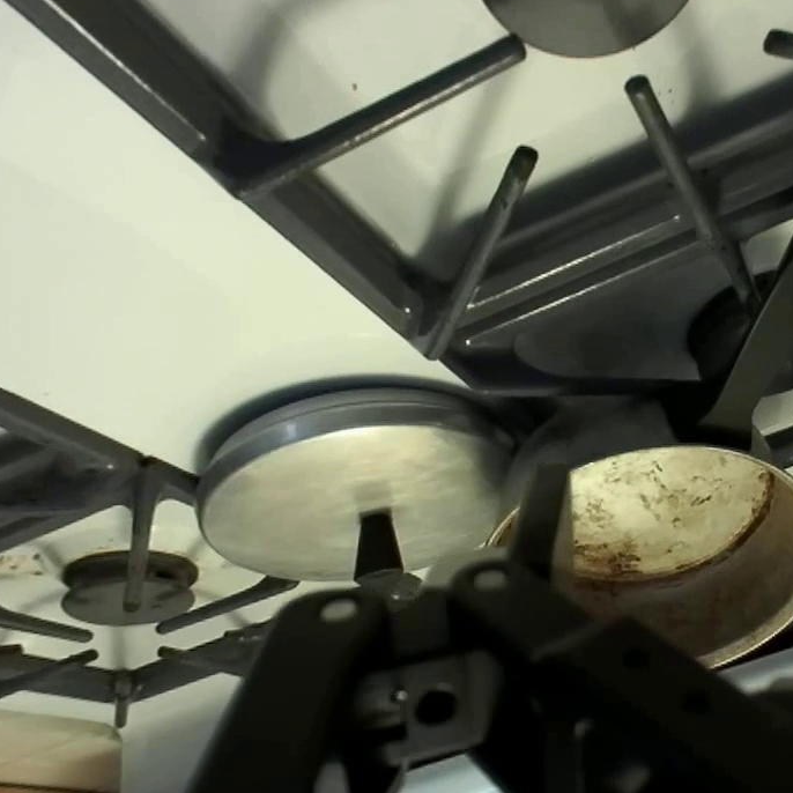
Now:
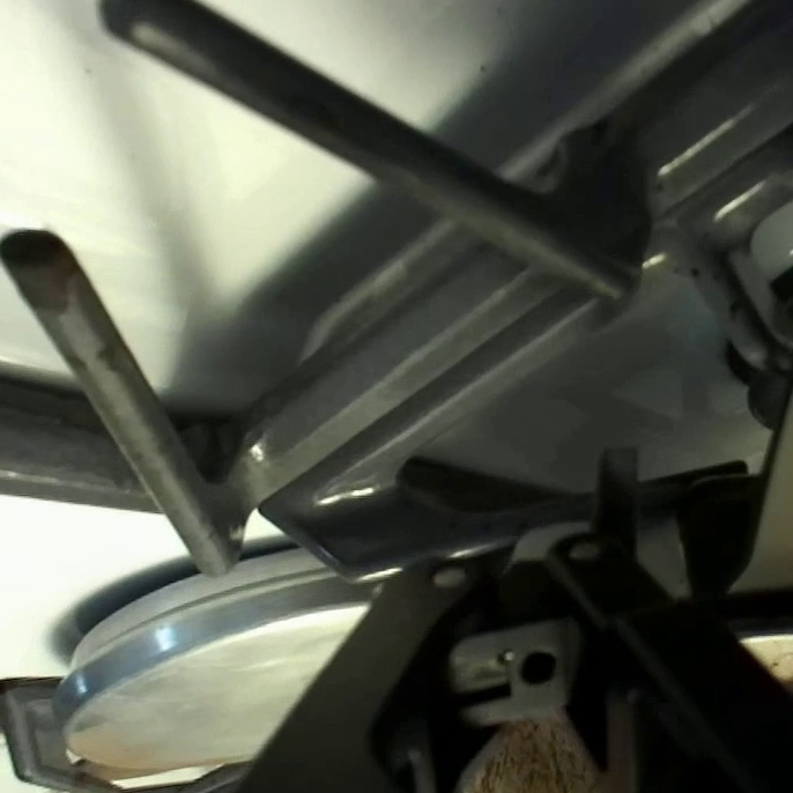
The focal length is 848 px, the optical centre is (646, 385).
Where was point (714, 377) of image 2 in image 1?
[677, 344]
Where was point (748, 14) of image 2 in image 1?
[775, 140]
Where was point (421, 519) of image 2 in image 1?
[519, 371]
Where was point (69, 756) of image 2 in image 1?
[147, 540]
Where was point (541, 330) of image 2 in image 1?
[639, 263]
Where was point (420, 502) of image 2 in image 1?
[518, 362]
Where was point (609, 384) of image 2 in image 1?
[620, 331]
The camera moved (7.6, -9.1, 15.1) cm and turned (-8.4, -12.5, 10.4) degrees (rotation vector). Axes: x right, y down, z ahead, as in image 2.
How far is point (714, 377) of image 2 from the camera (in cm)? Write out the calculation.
Match in image 1: (677, 344)
Lens distortion: small
Corrected for the turn = (677, 344) rotated by (8.4, 12.5, -10.4) degrees = (848, 192)
Disparity in y = 192 − 377 = -185 px
Pixels from centre = 192 − 385 = -193 px
Depth = (focal length × move down − pixels from centre × move ahead) / disparity = (848 × (-9.1) − (-193) × 15.1) / (-185) = (-7716.8 − (-2914.3)) / (-185) = -4802.5 / (-185) = 26.0 cm
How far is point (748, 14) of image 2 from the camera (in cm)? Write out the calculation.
Match in image 1: (775, 140)
Lens distortion: small
Corrected for the turn = (775, 140) rotated by (8.4, 12.5, -10.4) degrees = (922, -60)
Disparity in x = 922 − 748 = 174 px
Pixels from centre = 922 − 646 = 276 px
Depth = (focal length × move right − pixels from centre × move ahead) / disparity = (848 × 7.6 − 276 × 15.1) / 174 = (6444.8 − 4167.6) / 174 = 2277.2 / 174 = 13.1 cm
